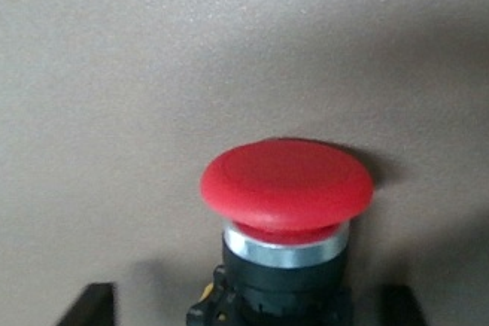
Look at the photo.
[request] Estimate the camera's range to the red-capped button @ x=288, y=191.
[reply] 12.6 centimeters from the camera.
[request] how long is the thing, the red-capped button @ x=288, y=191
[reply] I'd guess 3.9 centimeters.
